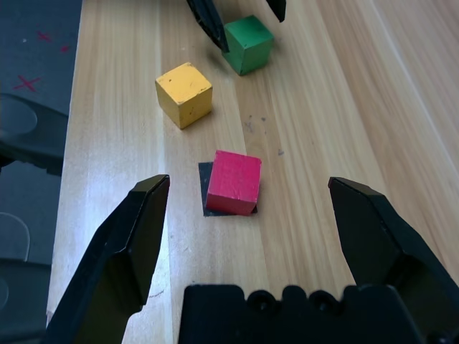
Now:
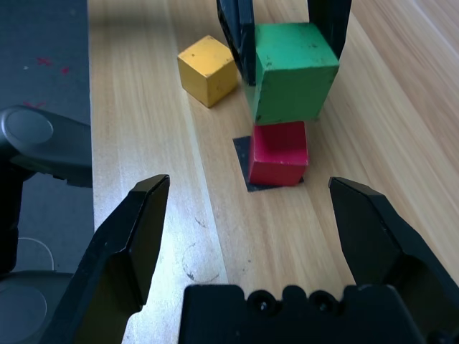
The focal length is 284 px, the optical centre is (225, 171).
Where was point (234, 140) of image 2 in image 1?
[200, 164]
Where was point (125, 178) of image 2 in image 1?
[91, 189]
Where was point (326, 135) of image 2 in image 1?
[287, 169]
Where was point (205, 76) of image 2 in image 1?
[177, 103]
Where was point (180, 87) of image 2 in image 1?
[157, 105]
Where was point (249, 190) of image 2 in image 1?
[205, 215]
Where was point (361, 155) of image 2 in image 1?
[315, 193]
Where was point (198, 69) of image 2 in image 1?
[172, 96]
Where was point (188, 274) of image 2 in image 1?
hidden
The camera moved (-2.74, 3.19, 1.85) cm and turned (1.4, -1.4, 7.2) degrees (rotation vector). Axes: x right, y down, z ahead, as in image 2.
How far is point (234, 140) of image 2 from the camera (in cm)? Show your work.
Same point in image 1: (200, 164)
Lens distortion: small
With the camera's turn undone = (200, 164) rotated by (-1.4, 1.4, -7.2) degrees = (207, 174)
Shift in y = 174 - 140 = 34 px
Pixels from centre = 174 - 171 = 3 px
Depth = (focal length * move down - pixels from centre * move ahead) / shift = (284 * 3.19 - 3 * 1.85) / 34 = (905.96 - 5.55) / 34 = 900.41 / 34 = 26.5 cm
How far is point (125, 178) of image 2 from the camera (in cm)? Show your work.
Same point in image 1: (91, 189)
Lens distortion: small
With the camera's turn undone = (91, 189) rotated by (-1.4, 1.4, -7.2) degrees = (103, 212)
Shift in y = 212 - 178 = 34 px
Pixels from centre = 212 - 171 = 41 px
Depth = (focal length * move down - pixels from centre * move ahead) / shift = (284 * 3.19 - 41 * 1.85) / 34 = (905.96 - 75.85) / 34 = 830.11 / 34 = 24.4 cm
